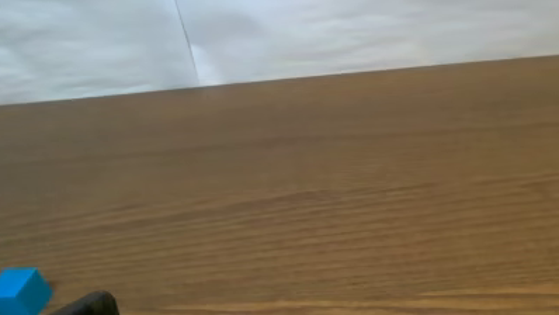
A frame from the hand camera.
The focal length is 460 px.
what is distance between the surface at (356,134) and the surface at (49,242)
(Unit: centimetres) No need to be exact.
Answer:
30
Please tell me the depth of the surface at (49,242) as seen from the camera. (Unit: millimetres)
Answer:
418
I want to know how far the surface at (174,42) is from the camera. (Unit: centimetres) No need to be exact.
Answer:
63
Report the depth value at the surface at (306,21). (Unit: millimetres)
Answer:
592
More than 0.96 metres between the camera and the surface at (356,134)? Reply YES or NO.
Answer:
NO.
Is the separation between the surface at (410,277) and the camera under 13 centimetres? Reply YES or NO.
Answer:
NO.
